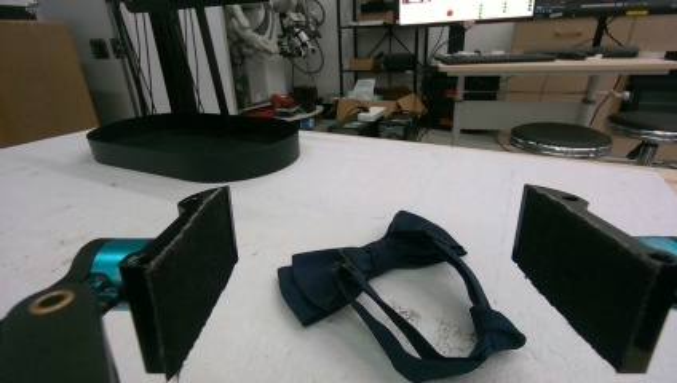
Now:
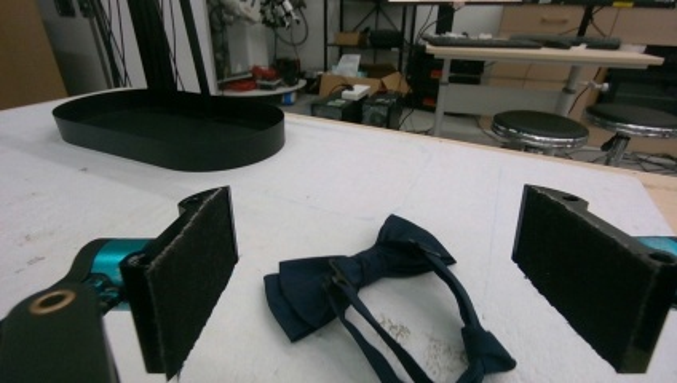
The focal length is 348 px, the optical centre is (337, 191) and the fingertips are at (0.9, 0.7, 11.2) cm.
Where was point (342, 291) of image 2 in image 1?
[352, 275]
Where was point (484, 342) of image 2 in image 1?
[492, 319]
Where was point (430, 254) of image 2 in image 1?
[438, 241]
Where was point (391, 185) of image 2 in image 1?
[403, 188]
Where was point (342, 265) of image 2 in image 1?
[352, 254]
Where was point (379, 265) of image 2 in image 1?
[389, 255]
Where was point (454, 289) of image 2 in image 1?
[463, 273]
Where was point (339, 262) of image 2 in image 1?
[349, 252]
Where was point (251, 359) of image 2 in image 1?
[265, 342]
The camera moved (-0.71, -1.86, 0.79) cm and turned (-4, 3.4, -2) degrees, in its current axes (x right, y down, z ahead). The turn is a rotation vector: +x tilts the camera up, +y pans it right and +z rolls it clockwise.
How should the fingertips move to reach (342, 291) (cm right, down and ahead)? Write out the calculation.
In image 1: (352, 275)
Lens distortion: small
Corrected for the turn = (352, 275) rotated by (4, -3.4, 2) degrees = (329, 250)
Parallax in y = 250 - 291 = -41 px
Pixels from centre = 250 - 191 = 59 px
Depth = (focal length * move down - pixels from centre * move ahead) / parallax = (348 * (-1.86) - 59 * 0.79) / (-41) = (-647.28 - 46.61) / (-41) = -693.89 / (-41) = 16.9 cm
Right of the camera = (x - centre x) * depth / focal length = (342 - 337) * 16.9 / 348 = 0.2 cm
Down from the camera = (y - centre y) * depth / focal length = (291 - 191) * 16.9 / 348 = 4.9 cm
Offset = (right, down, depth) - fingertips = (0.2, 4.9, 16.9) - (0.9, 0.7, 11.2) = (-0.7, 4.2, 5.7) cm
Between the fingers? no
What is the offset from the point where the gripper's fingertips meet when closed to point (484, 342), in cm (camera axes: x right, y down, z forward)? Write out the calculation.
In image 1: (492, 319)
Lens distortion: small
Corrected for the turn = (492, 319) rotated by (4, -3.4, 2) degrees = (461, 294)
Parallax in y = 294 - 342 = -48 px
Pixels from centre = 294 - 191 = 103 px
Depth = (focal length * move down - pixels from centre * move ahead) / parallax = (348 * (-1.86) - 103 * 0.79) / (-48) = (-647.28 - 81.37) / (-48) = -728.65 / (-48) = 15.2 cm
Right of the camera = (x - centre x) * depth / focal length = (484 - 337) * 15.2 / 348 = 6.4 cm
Down from the camera = (y - centre y) * depth / focal length = (342 - 191) * 15.2 / 348 = 6.6 cm
Offset = (right, down, depth) - fingertips = (6.4, 6.6, 15.2) - (0.9, 0.7, 11.2) = (5.5, 5.9, 4.0) cm
Between the fingers? no
